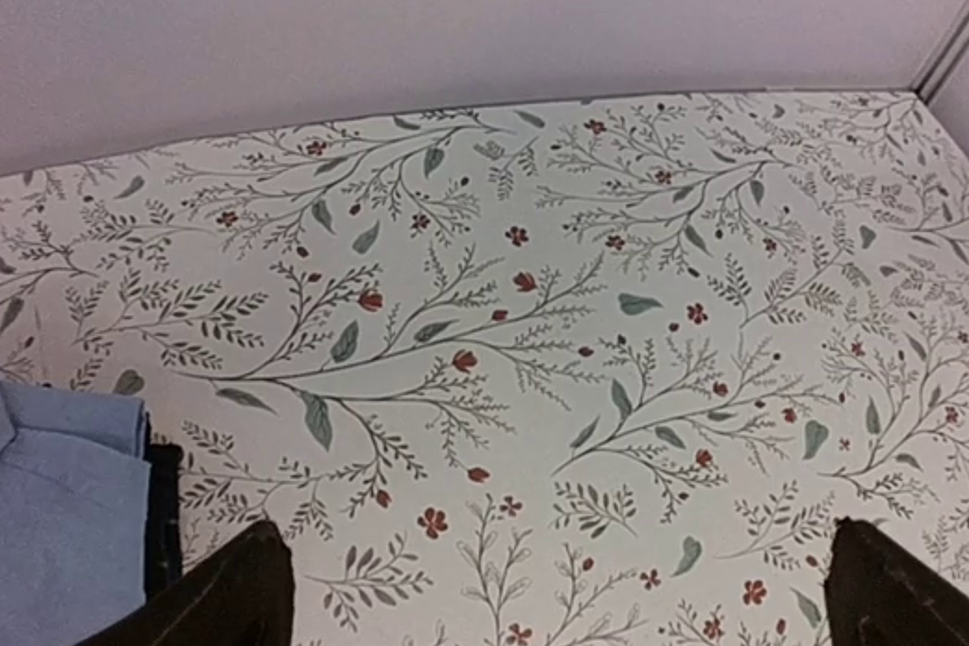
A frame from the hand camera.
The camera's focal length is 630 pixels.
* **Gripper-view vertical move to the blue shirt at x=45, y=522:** Down.
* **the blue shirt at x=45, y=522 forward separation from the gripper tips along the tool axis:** 2.4 inches.
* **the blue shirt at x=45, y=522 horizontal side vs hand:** Left.
